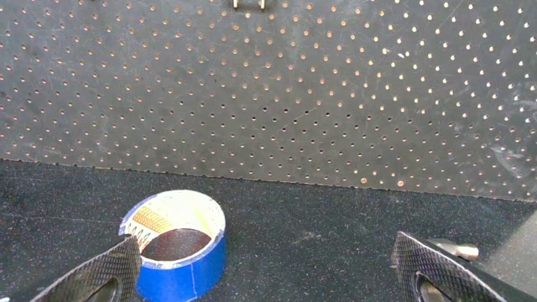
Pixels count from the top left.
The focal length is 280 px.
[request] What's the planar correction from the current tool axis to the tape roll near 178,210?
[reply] 94 mm left / 112 mm down
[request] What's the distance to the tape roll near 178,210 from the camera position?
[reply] 282 mm
